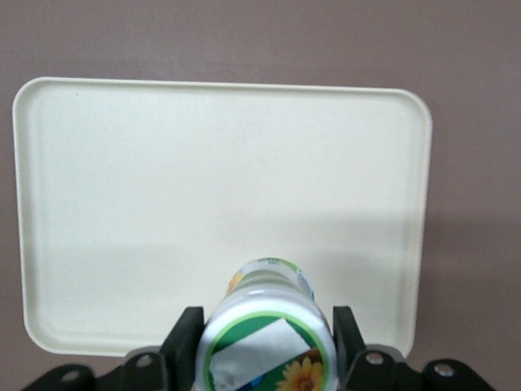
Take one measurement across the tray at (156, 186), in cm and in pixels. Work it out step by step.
True size ≈ 38.8 cm
Opposite edges: (19, 214), (422, 227)
Size in the image = √((422 − 19)² + (227 − 214)²) = 403 px
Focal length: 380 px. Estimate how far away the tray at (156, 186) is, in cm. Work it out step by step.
Depth = focal length × true size / size in the image = 380 × 38.8 / 403 = 36.6 cm
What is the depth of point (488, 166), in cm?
35.2
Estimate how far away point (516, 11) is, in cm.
33.4
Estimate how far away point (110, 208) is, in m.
0.361
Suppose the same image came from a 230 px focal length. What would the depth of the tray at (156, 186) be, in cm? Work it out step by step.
Depth = focal length × true size / size in the image = 230 × 38.8 / 403 = 22.1 cm
